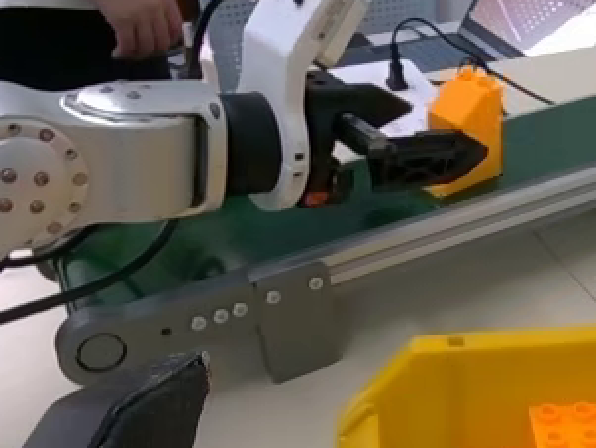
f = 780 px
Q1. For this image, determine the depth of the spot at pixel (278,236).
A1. approximately 446mm

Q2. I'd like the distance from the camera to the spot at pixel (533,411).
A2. approximately 338mm

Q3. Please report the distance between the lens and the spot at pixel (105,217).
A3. approximately 371mm

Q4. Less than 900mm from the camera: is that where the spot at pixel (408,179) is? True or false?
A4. true

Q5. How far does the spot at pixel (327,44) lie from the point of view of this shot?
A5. approximately 407mm

